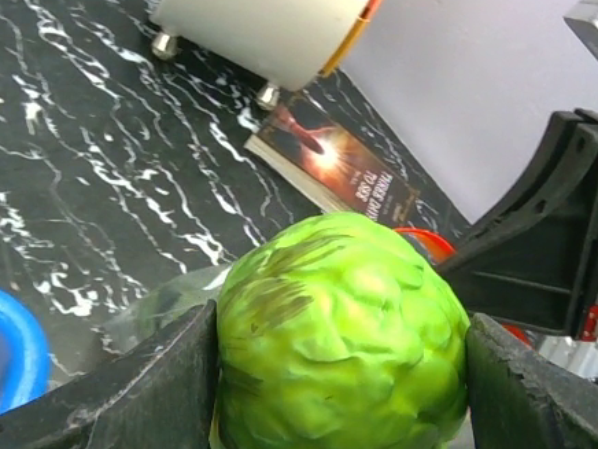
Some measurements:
> How far is the card at <333, 166> from me, looking through this camera?
Around 69.9 cm.
> How far does the green lettuce at <340, 359> lie from the point of view of this shot?
Around 11.6 cm.
> how far is it the card at <333, 166> to the green lettuce at <340, 359>
Around 59.2 cm.
> Please give distance of point <216, 154> from point <76, 338>.
Around 25.0 cm.
> How far does point <572, 114> lie from the point of view of this shot?
Around 27.7 cm.
